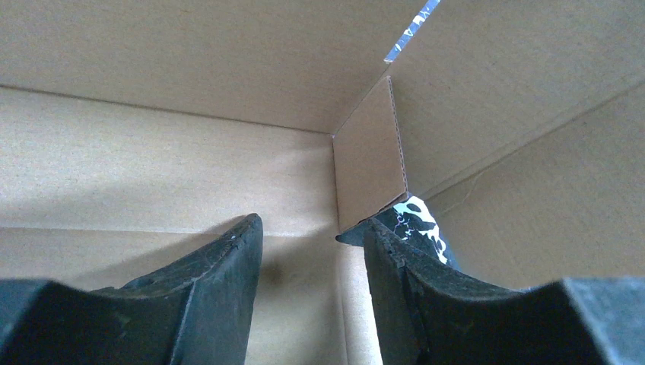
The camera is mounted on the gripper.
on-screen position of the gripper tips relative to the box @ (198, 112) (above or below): below
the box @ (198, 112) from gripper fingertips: 7.9 centimetres
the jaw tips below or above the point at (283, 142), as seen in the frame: below
